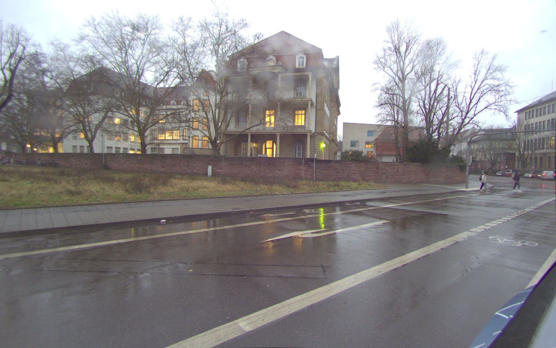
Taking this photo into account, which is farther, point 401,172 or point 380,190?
point 401,172

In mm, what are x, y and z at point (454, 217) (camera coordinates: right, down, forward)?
(6019, 1514, 9612)

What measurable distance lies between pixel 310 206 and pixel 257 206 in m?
2.72

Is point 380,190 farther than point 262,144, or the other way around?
point 262,144

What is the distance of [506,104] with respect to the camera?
1226 inches

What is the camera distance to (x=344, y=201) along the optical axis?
45.2ft

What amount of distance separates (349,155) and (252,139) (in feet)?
55.4

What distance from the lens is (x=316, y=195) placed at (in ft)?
48.9

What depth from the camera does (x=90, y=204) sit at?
956 cm

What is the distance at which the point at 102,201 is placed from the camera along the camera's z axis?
32.5 ft

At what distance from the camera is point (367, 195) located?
1618 centimetres

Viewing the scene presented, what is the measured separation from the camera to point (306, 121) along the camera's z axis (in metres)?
43.3

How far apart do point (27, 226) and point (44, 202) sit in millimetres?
3005

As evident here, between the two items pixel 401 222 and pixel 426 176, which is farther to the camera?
pixel 426 176

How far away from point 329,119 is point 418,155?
2200 centimetres

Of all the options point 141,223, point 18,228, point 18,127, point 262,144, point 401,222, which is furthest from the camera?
point 18,127

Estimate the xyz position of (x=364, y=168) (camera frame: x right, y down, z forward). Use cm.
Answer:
(961, -25, 3067)

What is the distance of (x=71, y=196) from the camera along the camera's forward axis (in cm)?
1046

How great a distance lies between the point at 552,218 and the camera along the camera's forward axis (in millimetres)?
10005

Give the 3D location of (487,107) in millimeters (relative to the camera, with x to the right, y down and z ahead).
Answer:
(24088, -6829, 32425)

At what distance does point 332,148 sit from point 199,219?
4672 centimetres

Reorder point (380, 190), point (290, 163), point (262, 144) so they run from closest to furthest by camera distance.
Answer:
point (380, 190) < point (290, 163) < point (262, 144)

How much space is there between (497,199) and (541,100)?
88.4 m
